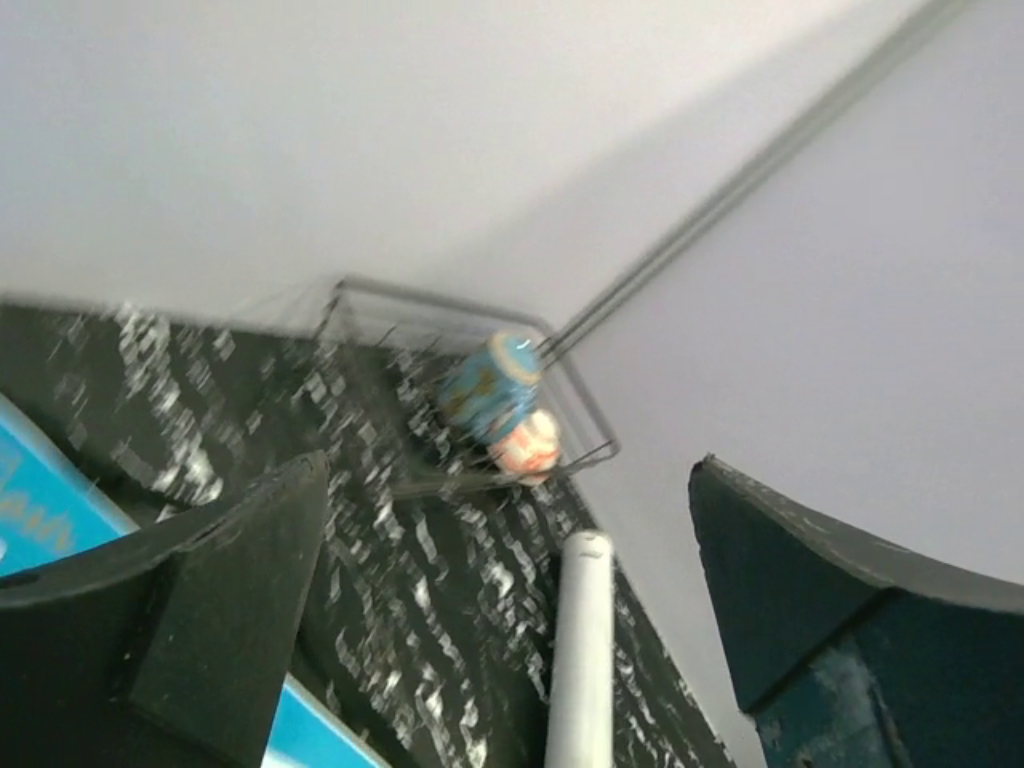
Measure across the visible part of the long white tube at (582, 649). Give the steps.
Physical size ~ 6.6 cm
Edges: (555, 649), (613, 650)
Size in pixels = sqrt((613 - 555)**2 + (650 - 649)**2) = 58 px
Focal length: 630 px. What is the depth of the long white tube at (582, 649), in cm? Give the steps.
Depth = focal length * physical size / size in pixels = 630 * 6.6 / 58 = 71.7 cm
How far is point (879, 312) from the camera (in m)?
0.803
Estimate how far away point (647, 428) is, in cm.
99.0
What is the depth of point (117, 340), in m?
0.586
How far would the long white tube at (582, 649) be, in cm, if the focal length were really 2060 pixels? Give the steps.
Depth = focal length * physical size / size in pixels = 2060 * 6.6 / 58 = 234.4 cm
